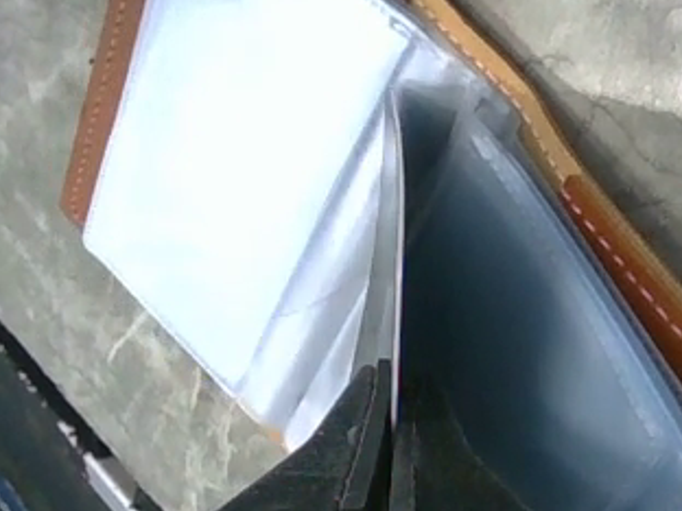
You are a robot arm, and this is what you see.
Input: What's the straight distance from the spot at pixel (x=383, y=191) over to the spot at pixel (x=158, y=459)?
A: 26.1 centimetres
B: 47.4 centimetres
C: 14.3 centimetres
Output: C
Input: Quick one: depth of the spot at pixel (x=158, y=459)?
A: 47.1 centimetres
B: 26.4 centimetres
Output: B
Input: whats closer to the camera the spot at pixel (x=383, y=191) or the spot at pixel (x=16, y=278)
A: the spot at pixel (x=16, y=278)
B: the spot at pixel (x=383, y=191)
Output: B
